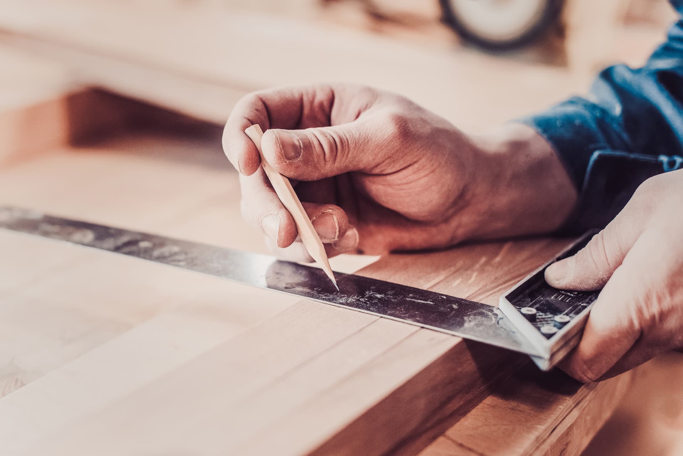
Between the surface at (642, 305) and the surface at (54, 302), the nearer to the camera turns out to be the surface at (642, 305).
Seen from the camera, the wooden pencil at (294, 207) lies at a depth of 430mm.
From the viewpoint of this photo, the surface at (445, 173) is 466mm away.
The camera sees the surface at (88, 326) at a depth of 486mm.
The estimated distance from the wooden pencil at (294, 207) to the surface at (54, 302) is 173mm.
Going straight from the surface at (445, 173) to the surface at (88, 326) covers 213mm.
